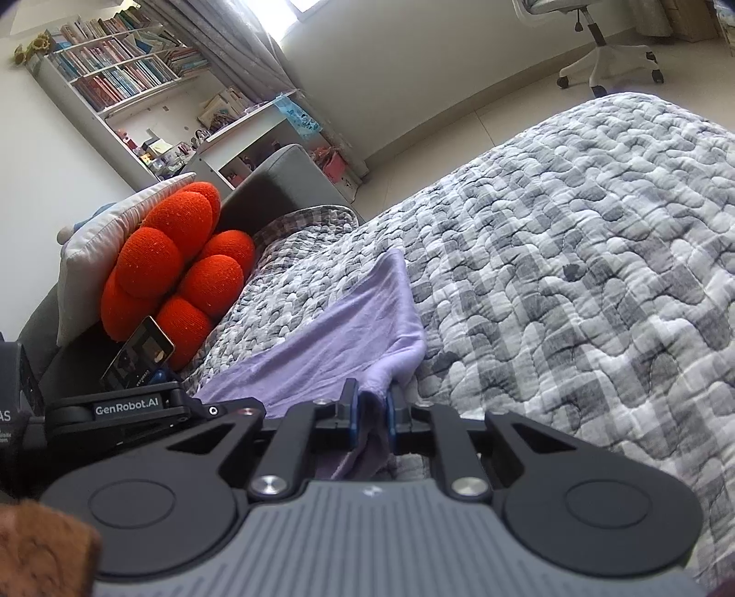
- i need the depth for the spot at pixel [115, 177]
- 42.5 inches
- Measure the straight-line distance from the spot at pixel [115, 177] to the spot at pixel [211, 385].
- 52.5 inches
- What distance is the spot at pixel [211, 385] from the camera at?
- 12.9 inches
